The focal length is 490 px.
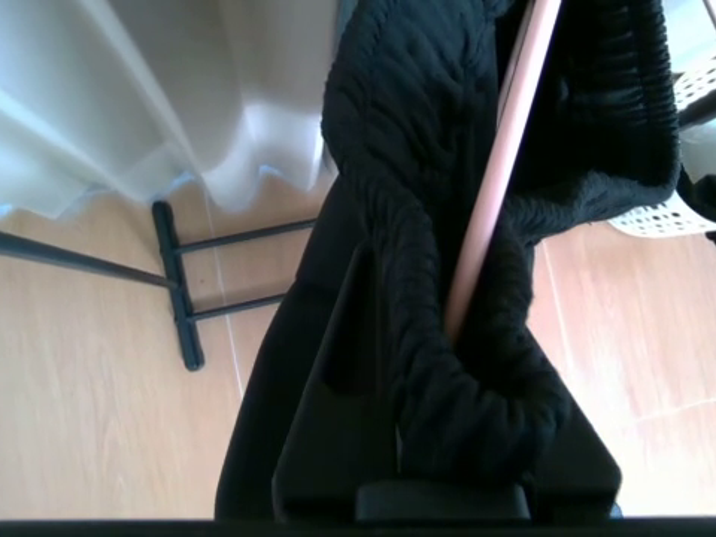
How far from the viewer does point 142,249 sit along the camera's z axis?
3.919ft

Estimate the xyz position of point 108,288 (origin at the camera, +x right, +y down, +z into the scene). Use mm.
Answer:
(-593, 48, 1181)

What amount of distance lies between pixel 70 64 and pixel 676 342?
1497 millimetres

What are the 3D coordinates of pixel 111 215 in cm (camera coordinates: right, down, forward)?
(-59.5, -12.8, 119.8)

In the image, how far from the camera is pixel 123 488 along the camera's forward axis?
112.6cm

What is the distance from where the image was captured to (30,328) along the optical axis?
115.5 centimetres

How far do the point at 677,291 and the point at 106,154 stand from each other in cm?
144.3

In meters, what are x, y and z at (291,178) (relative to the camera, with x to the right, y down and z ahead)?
(-0.159, -0.219, 1.188)

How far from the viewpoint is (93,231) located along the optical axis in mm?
1192

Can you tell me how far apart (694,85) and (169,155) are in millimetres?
1228

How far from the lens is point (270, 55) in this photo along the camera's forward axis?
26.71 inches

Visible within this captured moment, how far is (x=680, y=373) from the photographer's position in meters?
1.30

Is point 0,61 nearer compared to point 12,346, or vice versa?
point 0,61

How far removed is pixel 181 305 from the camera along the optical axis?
1.16 meters

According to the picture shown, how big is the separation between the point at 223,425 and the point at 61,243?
580mm

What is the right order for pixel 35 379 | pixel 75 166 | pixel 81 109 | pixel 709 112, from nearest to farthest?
pixel 709 112, pixel 81 109, pixel 75 166, pixel 35 379

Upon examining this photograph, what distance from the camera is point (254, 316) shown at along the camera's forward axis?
1.20 metres

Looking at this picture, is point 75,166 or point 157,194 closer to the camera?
point 75,166

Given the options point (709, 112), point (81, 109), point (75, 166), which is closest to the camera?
point (709, 112)

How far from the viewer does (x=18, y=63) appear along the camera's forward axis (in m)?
0.55

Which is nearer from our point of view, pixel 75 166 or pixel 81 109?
pixel 81 109

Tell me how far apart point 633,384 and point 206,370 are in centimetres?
112.3

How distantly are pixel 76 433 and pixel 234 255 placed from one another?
0.54 m
